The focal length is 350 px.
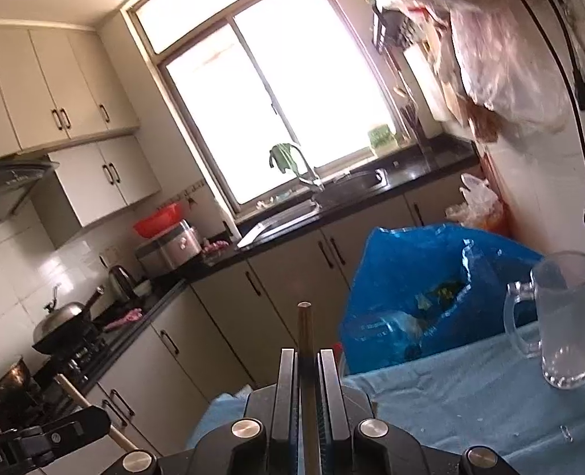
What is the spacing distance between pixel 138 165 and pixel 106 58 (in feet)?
2.680

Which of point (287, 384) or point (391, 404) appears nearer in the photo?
point (287, 384)

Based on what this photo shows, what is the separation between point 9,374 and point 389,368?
3.913ft

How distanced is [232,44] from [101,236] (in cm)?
139.6

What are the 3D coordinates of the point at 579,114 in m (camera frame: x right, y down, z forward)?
(0.434, -0.202, 0.377)

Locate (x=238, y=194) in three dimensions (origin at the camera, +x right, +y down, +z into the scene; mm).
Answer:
(-342, -276, 2193)

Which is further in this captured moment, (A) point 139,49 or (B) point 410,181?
(A) point 139,49

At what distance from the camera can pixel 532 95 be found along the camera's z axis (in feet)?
1.386

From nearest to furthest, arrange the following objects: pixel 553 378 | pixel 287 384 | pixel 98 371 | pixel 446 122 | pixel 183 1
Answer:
1. pixel 287 384
2. pixel 553 378
3. pixel 98 371
4. pixel 446 122
5. pixel 183 1

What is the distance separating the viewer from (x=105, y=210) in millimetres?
1656

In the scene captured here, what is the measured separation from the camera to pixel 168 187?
7.010 feet

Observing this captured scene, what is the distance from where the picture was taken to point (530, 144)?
648 millimetres

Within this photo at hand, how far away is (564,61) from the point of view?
347 millimetres

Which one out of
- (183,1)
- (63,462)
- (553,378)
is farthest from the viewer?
(183,1)

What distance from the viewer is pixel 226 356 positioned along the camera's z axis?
5.670ft

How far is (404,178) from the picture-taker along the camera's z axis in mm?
1366

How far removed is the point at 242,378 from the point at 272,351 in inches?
9.67

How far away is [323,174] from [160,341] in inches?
49.55

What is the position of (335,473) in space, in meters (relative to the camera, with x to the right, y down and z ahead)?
(0.010, 0.053, 0.066)

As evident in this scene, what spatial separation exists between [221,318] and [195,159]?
97.4 centimetres

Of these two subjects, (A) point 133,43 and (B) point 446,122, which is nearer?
(B) point 446,122

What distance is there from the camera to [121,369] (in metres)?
1.117

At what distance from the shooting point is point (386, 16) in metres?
1.046
